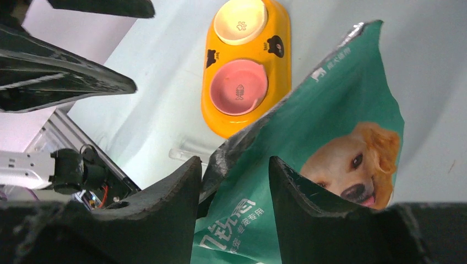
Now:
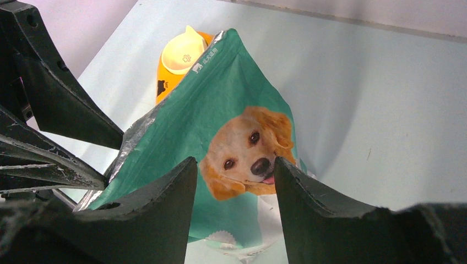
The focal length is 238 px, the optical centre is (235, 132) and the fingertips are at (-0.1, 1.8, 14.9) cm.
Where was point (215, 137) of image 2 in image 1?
[312, 157]
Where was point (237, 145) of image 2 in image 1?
[335, 168]
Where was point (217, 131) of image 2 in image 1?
[315, 150]
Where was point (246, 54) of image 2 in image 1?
[377, 55]
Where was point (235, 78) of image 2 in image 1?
[353, 86]
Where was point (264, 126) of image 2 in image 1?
[369, 146]
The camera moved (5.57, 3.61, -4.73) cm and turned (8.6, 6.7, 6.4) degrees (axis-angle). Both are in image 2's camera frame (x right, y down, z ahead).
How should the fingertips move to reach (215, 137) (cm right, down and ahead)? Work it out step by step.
In image 1: (312, 157)
Lens distortion: small
Corrected for the turn = (312, 157) rotated by (-8.6, -6.7, -6.4) degrees = (288, 185)
Disparity in x = 288 - 215 = 73 px
Pixels from centre = 288 - 235 = 53 px
Depth = (focal length * move right - pixels from centre * move ahead) / disparity = (238 * 5.57 - 53 * (-4.73)) / 73 = (1325.66 - (-250.69)) / 73 = 1576.35 / 73 = 21.6 cm
Right of the camera = (x - centre x) * depth / focal length = (215 - 235) * 21.6 / 238 = -1.8 cm
Down from the camera = (y - centre y) * depth / focal length = (137 - 132) * 21.6 / 238 = 0.5 cm
From the fingertips = (right, down, depth) - fingertips = (-1.8, 0.5, 21.6) - (-0.1, 1.8, 14.9) = (-1.7, -1.3, 6.7) cm
If I closed now, would that point be between the fingertips? no
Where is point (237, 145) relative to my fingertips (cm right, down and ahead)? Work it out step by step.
In image 1: (335, 168)
Lens distortion: small
Corrected for the turn = (335, 168) rotated by (-8.6, -6.7, -6.4) degrees = (311, 193)
Disparity in x = 311 - 237 = 74 px
Pixels from centre = 311 - 235 = 76 px
Depth = (focal length * move right - pixels from centre * move ahead) / disparity = (238 * 5.57 - 76 * (-4.73)) / 74 = (1325.66 - (-359.48)) / 74 = 1685.14 / 74 = 22.8 cm
Right of the camera = (x - centre x) * depth / focal length = (237 - 235) * 22.8 / 238 = 0.2 cm
Down from the camera = (y - centre y) * depth / focal length = (145 - 132) * 22.8 / 238 = 1.2 cm
From the fingertips = (right, down, depth) - fingertips = (0.2, 1.2, 22.8) - (-0.1, 1.8, 14.9) = (0.3, -0.6, 7.9) cm
If I closed now, would that point be between the fingertips? no
